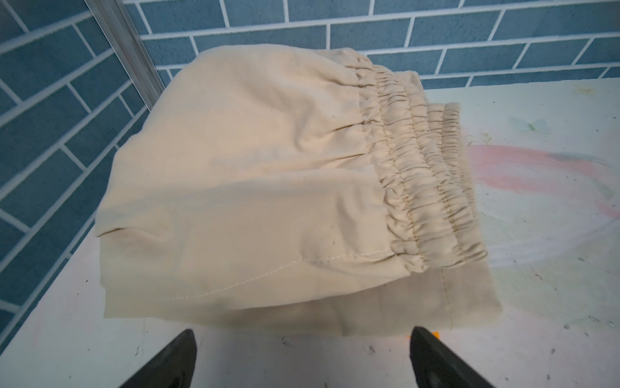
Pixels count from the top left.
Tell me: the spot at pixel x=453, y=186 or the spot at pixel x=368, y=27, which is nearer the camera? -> The spot at pixel x=453, y=186
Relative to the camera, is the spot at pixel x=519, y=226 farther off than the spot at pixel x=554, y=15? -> No
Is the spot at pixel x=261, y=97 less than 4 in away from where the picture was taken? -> No
